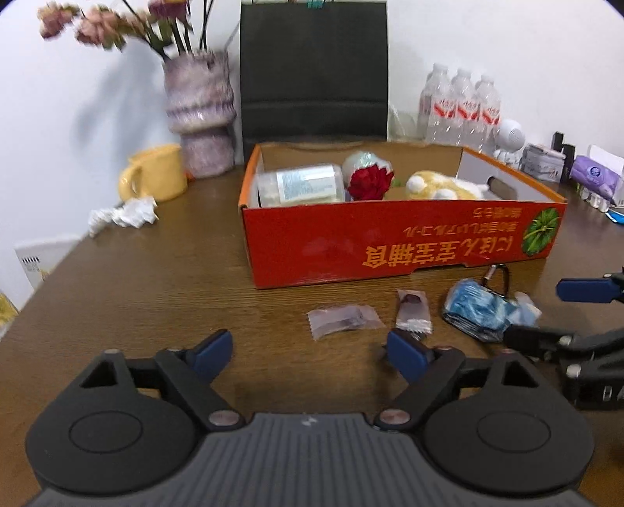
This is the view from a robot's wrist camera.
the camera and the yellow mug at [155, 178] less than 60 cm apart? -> yes
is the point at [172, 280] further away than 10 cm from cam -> yes
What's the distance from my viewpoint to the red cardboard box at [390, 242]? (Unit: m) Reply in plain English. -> The range from the camera to the red cardboard box at [390, 242] is 0.218 m.
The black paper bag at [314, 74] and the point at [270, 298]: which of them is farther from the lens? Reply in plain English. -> Between the point at [270, 298] and the black paper bag at [314, 74], the one that lies farther from the camera is the black paper bag at [314, 74].
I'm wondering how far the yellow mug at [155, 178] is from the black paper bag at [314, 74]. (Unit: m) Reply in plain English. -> A string stretched from the black paper bag at [314, 74] to the yellow mug at [155, 178] would measure 0.310 m.
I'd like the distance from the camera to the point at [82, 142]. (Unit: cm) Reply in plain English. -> The point at [82, 142] appears at a camera distance of 53.2 cm.
